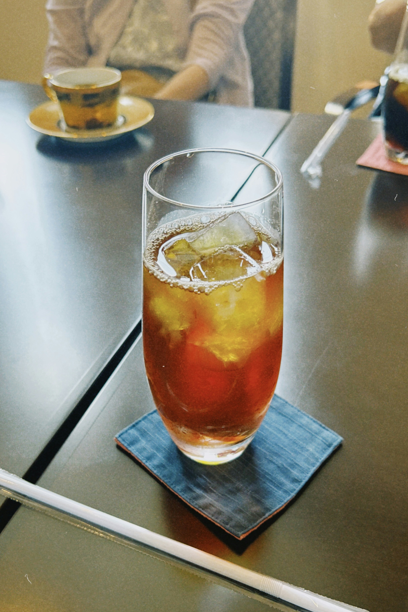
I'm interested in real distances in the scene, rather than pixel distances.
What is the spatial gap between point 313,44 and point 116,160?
2.07 m

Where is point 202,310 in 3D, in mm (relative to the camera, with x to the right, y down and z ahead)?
(-1, 3, 353)

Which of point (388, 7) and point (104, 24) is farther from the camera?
point (104, 24)

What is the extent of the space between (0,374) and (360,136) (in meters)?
0.70

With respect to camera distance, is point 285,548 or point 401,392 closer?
point 285,548

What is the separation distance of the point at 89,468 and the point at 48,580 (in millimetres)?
84

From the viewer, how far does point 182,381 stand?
0.38m

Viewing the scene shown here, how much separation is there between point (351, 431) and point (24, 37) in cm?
268

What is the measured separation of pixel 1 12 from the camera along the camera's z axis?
2.48 m

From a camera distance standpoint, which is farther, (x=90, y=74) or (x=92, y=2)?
(x=92, y=2)

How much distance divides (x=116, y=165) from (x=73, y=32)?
3.70ft

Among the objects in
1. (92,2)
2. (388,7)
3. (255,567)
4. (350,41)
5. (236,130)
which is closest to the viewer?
(255,567)

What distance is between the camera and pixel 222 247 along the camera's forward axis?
36cm

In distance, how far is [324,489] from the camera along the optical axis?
0.41 m

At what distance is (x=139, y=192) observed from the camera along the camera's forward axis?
2.62ft

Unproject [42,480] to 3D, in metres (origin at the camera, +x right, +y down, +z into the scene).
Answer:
(-0.12, 0.12, 0.41)

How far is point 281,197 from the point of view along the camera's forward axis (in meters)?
0.36

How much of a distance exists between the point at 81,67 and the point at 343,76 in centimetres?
142

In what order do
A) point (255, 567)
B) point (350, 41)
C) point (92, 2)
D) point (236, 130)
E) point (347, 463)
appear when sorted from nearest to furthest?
point (255, 567) → point (347, 463) → point (236, 130) → point (92, 2) → point (350, 41)

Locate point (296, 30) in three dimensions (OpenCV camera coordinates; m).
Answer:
(0.39, -1.16, 2.50)

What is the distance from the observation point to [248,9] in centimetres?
172

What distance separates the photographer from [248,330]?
0.36 m

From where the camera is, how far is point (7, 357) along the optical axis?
52 centimetres
